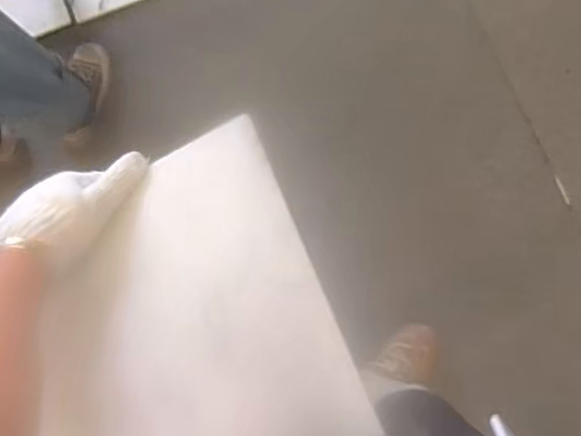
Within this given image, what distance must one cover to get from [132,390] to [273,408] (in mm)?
118

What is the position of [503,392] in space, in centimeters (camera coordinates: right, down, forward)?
(45.5, 36.3, 130.4)

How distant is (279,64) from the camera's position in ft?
4.789

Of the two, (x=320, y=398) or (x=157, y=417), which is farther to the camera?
(x=157, y=417)

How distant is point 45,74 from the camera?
108.0 cm

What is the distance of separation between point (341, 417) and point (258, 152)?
8.91 inches

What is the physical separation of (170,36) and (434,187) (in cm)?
68.1

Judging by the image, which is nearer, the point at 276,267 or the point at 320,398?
the point at 320,398

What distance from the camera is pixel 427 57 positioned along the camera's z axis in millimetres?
1394

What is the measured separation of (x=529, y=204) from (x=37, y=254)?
1.094m

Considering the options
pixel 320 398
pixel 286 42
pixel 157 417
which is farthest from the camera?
pixel 286 42

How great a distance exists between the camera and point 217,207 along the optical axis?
536mm

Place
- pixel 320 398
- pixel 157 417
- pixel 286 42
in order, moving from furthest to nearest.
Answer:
1. pixel 286 42
2. pixel 157 417
3. pixel 320 398

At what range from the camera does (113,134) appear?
1394 mm

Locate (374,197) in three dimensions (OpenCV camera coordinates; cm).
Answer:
(20.5, -5.2, 145.9)

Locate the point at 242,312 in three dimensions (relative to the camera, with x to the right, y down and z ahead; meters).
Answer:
(-0.032, 0.069, 0.488)

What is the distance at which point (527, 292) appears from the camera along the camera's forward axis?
1.320 m

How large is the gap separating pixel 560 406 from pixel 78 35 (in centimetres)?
129.1

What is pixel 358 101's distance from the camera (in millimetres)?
1448

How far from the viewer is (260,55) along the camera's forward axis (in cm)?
145.9

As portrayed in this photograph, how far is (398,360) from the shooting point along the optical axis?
1229 mm

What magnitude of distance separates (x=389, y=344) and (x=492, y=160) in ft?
1.544
